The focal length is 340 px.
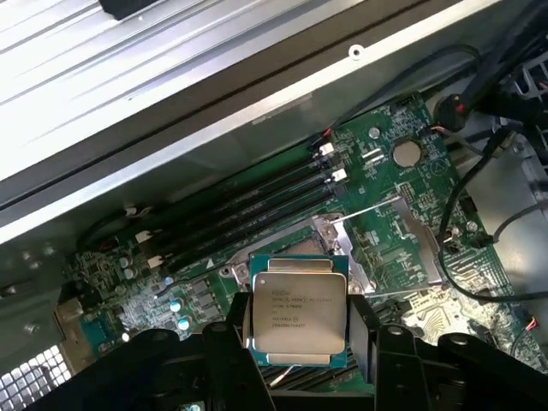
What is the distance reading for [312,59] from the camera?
0.105 metres

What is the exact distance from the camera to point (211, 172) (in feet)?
0.726

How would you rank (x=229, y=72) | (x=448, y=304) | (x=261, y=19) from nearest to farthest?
(x=229, y=72), (x=448, y=304), (x=261, y=19)

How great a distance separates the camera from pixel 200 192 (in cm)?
26.1

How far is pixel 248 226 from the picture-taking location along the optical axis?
25.8 cm

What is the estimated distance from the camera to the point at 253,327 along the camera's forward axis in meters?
0.142

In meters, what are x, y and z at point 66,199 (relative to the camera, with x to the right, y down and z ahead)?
(-0.067, -0.003, 0.109)

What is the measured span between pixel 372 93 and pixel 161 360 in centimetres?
18.8

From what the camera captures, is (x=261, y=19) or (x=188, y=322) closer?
(x=188, y=322)

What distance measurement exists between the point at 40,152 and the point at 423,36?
0.304 metres

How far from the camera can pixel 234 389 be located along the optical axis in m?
0.075

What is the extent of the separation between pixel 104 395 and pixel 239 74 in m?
0.094

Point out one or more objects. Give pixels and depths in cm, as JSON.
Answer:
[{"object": "cpu", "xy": [298, 312], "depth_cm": 14.1}]

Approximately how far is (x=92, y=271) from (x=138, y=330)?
0.191 feet

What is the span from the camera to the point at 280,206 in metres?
0.256

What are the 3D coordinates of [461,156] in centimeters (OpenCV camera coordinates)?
(15.1, -4.3, 26.8)

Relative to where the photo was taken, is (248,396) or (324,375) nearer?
(248,396)

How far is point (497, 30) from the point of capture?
6.12 inches
